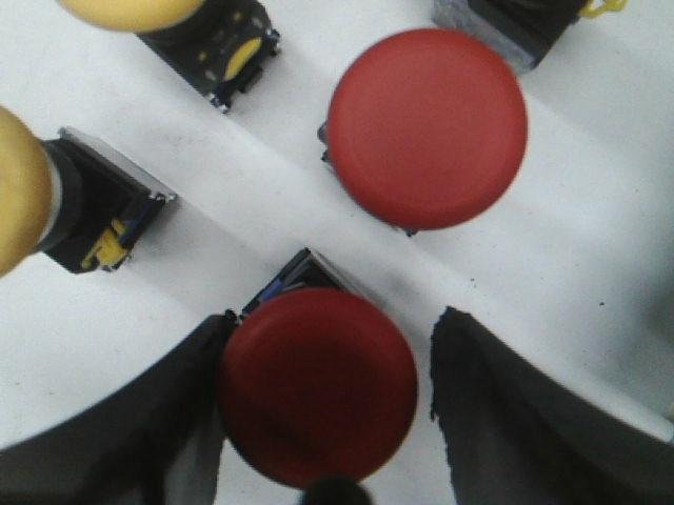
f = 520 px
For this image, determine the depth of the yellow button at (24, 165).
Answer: It's 10.0 cm away.
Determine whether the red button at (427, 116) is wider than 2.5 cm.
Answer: yes
